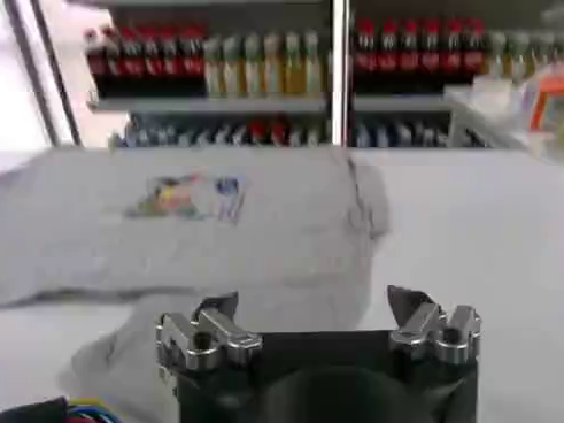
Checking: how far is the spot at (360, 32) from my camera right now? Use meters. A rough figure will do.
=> 1.22 meters.
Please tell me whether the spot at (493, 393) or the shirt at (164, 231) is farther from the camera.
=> The shirt at (164, 231).
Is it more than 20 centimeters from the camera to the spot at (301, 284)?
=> Yes.
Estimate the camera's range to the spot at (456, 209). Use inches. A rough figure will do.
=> 16 inches.
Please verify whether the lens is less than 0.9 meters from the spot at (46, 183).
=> Yes.
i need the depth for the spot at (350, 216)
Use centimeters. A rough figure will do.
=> 40 centimeters.
